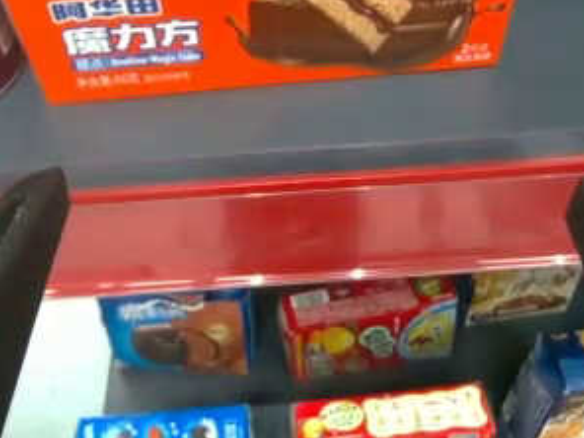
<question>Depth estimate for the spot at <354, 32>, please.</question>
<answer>In this image, the depth of the spot at <354, 32> is roughly 226 mm.</answer>
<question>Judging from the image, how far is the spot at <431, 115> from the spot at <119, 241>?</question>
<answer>The estimated distance from the spot at <119, 241> to the spot at <431, 115> is 116 mm.</answer>
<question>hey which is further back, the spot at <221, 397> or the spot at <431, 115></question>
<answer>For the spot at <221, 397> versus the spot at <431, 115>, the deeper object is the spot at <221, 397>.</answer>
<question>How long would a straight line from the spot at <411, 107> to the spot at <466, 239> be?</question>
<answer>The segment joining the spot at <411, 107> and the spot at <466, 239> has a length of 50 mm.</answer>
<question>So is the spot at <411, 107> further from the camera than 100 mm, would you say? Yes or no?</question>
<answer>Yes</answer>
